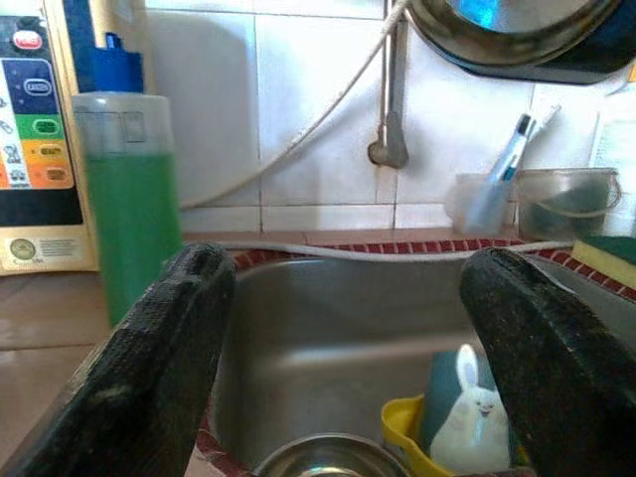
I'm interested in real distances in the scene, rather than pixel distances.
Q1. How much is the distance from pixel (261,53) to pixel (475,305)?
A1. That's roughly 47.4 centimeters.

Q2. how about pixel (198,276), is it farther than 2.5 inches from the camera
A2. yes

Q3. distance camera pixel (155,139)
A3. 26.4 centimeters.

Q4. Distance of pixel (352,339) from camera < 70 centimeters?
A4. yes

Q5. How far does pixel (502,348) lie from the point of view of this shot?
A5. 8.5 centimeters.

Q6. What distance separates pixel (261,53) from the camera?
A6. I'd estimate 49.0 centimeters.

